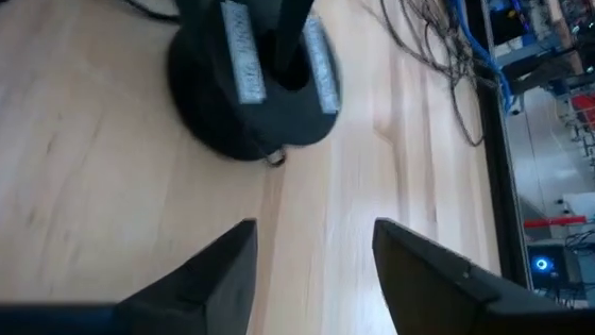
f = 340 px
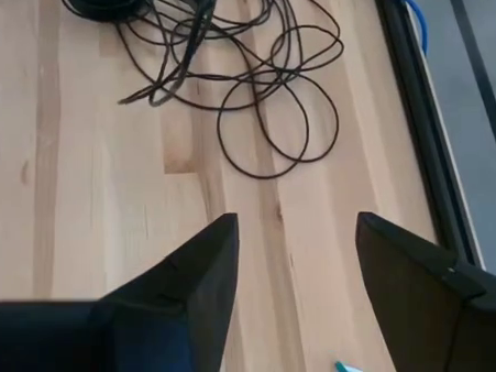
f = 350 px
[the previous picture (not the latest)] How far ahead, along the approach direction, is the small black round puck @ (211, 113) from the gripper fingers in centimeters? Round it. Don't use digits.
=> Four centimetres.
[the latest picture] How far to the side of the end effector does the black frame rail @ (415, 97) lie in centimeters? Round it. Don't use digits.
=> Right by thirteen centimetres.
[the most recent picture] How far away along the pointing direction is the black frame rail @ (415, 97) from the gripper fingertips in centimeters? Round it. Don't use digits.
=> Twenty-four centimetres.
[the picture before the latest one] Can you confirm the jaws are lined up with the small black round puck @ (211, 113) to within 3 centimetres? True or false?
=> False.
